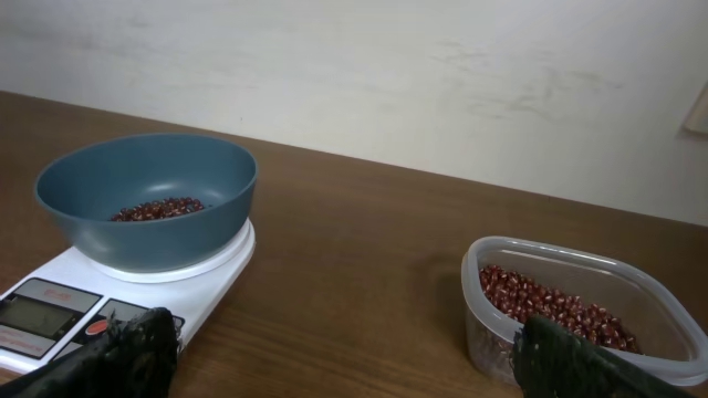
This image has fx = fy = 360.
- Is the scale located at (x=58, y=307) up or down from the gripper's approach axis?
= down
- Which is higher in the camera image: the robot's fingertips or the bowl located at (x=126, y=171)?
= the bowl located at (x=126, y=171)
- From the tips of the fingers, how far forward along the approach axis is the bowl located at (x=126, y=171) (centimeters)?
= 26.4
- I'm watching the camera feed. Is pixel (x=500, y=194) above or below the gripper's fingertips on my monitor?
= above
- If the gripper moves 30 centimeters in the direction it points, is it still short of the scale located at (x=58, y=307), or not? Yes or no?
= no
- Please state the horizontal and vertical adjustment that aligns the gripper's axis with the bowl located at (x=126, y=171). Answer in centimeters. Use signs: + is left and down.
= 22.8, 5.4
